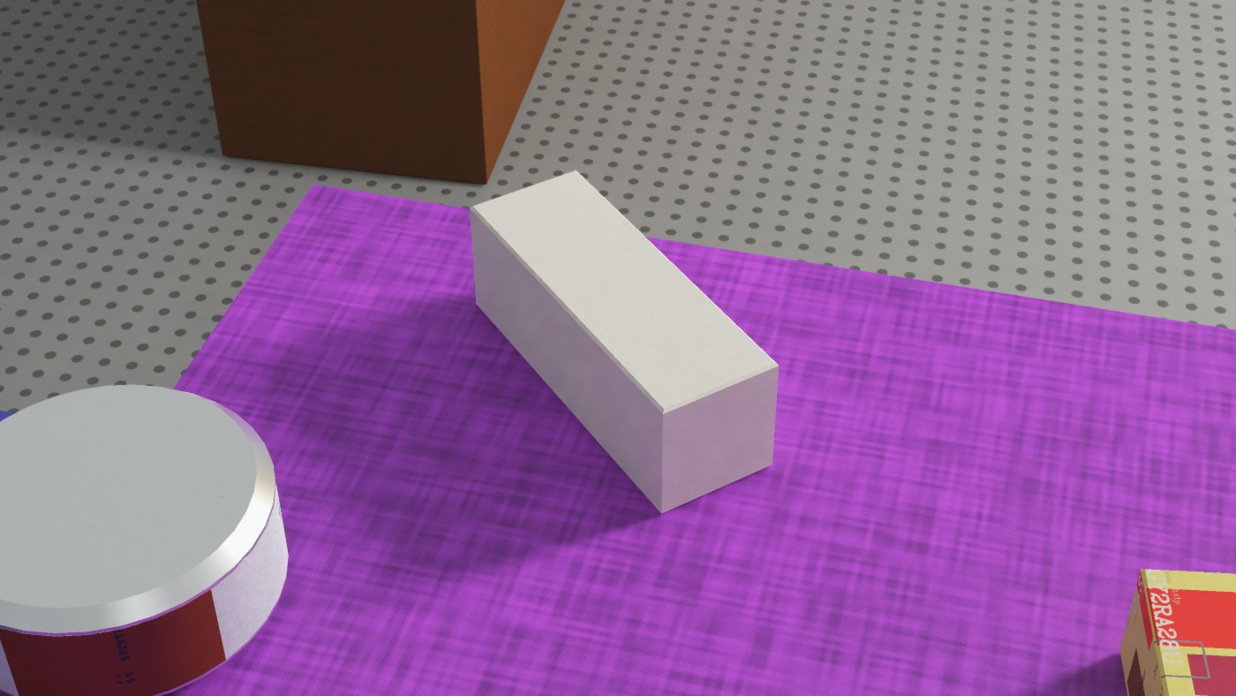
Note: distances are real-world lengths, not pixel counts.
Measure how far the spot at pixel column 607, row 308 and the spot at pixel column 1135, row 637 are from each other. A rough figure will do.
Close to 16 centimeters.
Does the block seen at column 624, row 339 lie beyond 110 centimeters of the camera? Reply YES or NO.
NO
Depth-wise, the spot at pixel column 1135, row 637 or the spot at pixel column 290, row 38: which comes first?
The nearer one is the spot at pixel column 1135, row 637.
